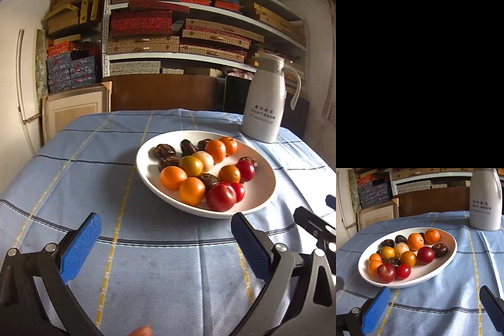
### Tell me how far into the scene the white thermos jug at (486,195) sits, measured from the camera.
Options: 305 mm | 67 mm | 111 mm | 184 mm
305 mm

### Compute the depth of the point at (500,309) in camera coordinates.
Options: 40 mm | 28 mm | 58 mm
58 mm

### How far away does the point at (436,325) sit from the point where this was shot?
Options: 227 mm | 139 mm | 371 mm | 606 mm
139 mm

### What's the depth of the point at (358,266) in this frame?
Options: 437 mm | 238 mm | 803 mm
238 mm

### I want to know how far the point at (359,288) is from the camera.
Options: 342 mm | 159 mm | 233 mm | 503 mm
233 mm

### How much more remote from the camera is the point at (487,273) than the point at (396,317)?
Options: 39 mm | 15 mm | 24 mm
39 mm

